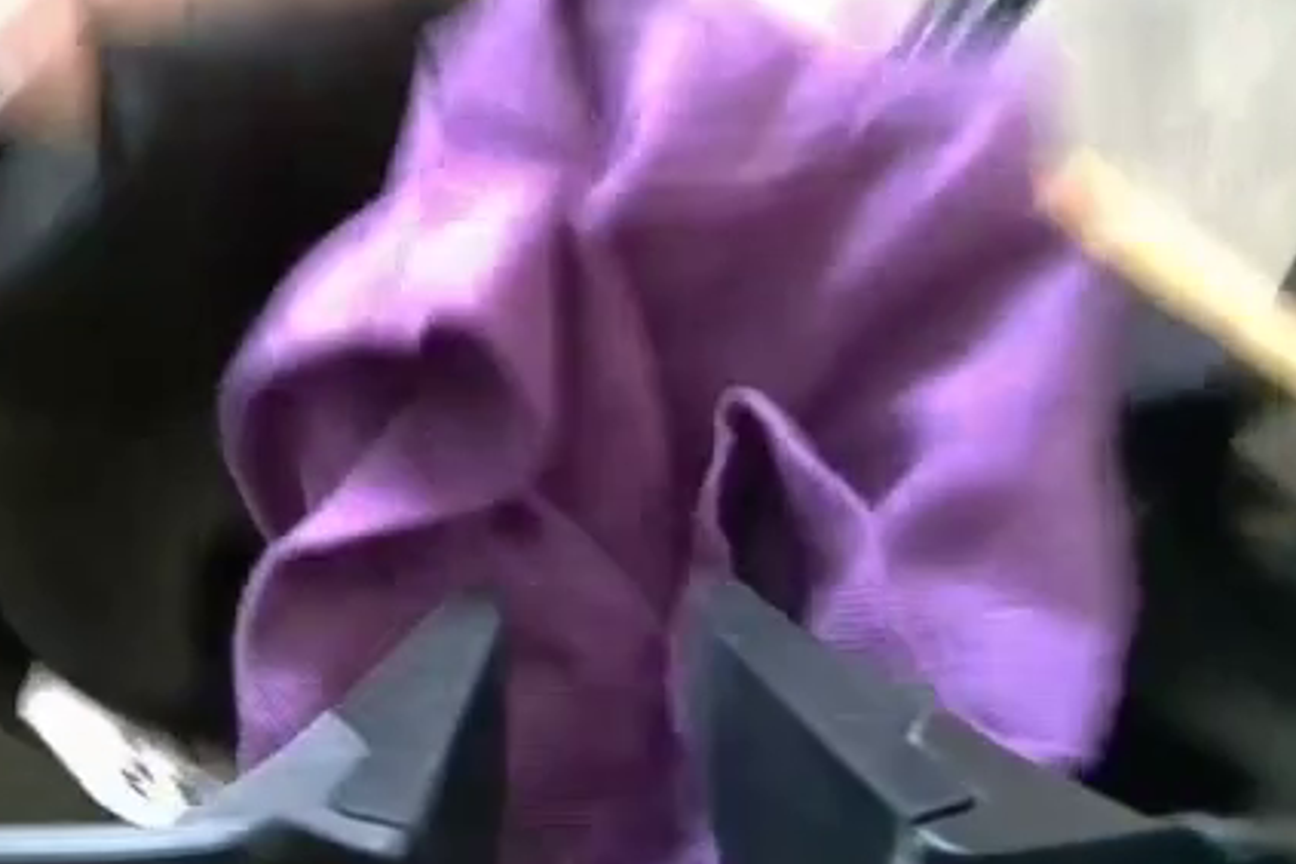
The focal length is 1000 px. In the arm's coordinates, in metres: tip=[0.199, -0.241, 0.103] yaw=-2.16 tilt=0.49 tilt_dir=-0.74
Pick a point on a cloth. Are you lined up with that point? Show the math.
Cloth: at (700, 329)
Going straight down, the gripper lands at: (587, 618)
Gap right in the picture ≈ 0.018 m
Gap up in the picture ≈ 0.038 m
Picture right, in the arm's axes = (cos(yaw), sin(yaw)) = (cos(-2.16), sin(-2.16)) = (-0.556, -0.831)
Picture up, in the arm's axes = (-sin(yaw), cos(yaw)) = (0.831, -0.556)
Move = gap right * picture right + gap up * picture up = 0.018 * (-0.556, -0.831) + 0.038 * (0.831, -0.556) = (0.022, -0.036) m
Goal = tip + move = (0.199, -0.241) + (0.022, -0.036) = (0.221, -0.277) m
Length of the move = sqrt(0.022^2 + (-0.036)^2) = 0.042 m
Lined up (within 0.02 m)? 0.042 >= 0.02, so no
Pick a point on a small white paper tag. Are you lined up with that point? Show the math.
Small white paper tag: at (121, 758)
Going straight down, the gripper lands at: (587, 618)
Gap right in the picture ≈ -0.080 m
Gap up in the picture ≈ -0.032 m
Picture right, in the arm's axes = (cos(yaw), sin(yaw)) = (cos(-2.16), sin(-2.16)) = (-0.556, -0.831)
Picture up, in the arm's axes = (-sin(yaw), cos(yaw)) = (0.831, -0.556)
Move = gap right * picture right + gap up * picture up = -0.080 * (-0.556, -0.831) + (-0.032) * (0.831, -0.556) = (0.018, 0.084) m
Goal = tip + move = (0.199, -0.241) + (0.018, 0.084) = (0.217, -0.157) m
Length of the move = sqrt(0.018^2 + 0.084^2) = 0.086 m
Lined up (within 0.02 m)? 0.086 >= 0.02, so no
